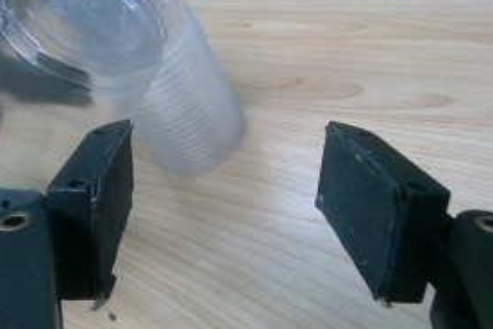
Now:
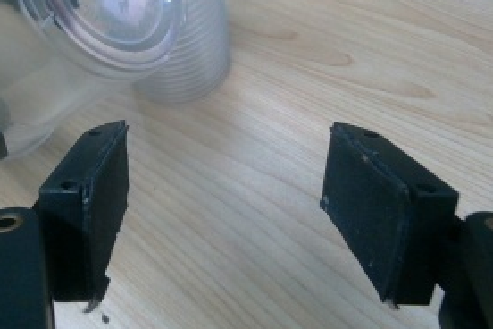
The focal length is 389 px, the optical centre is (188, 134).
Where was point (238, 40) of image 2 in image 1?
[248, 98]
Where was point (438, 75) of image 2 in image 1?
[453, 80]
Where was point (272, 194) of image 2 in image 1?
[311, 238]
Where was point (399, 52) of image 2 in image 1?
[406, 69]
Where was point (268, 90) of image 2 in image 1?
[286, 137]
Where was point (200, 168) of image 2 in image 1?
[235, 228]
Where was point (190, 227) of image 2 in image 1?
[236, 291]
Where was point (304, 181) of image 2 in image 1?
hidden
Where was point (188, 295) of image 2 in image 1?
out of view
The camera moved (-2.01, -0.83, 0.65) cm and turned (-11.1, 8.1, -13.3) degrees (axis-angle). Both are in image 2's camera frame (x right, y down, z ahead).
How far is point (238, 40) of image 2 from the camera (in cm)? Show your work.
Match in image 1: (248, 98)
Lens distortion: small
Without the rotation = (248, 98) rotated by (11.1, -8.1, 13.3) degrees = (210, 30)
Parallax in x = 210 − 238 = -28 px
Pixels from centre = 210 − 188 = 22 px
Depth = (focal length × move right − pixels from centre × move ahead) / parallax = (389 × (-2.01) − 22 × 0.65) / (-28) = (-781.89 − 14.3) / (-28) = -796.19 / (-28) = 28.4 cm
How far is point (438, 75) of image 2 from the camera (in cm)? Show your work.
Match in image 1: (453, 80)
Lens distortion: small
Without the rotation = (453, 80) rotated by (11.1, -8.1, 13.3) degrees = (399, 63)
Parallax in x = 399 − 438 = -39 px
Pixels from centre = 399 − 188 = 211 px
Depth = (focal length × move right − pixels from centre × move ahead) / parallax = (389 × (-2.01) − 211 × 0.65) / (-39) = (-781.89 − 137.15) / (-39) = -919.04 / (-39) = 23.6 cm
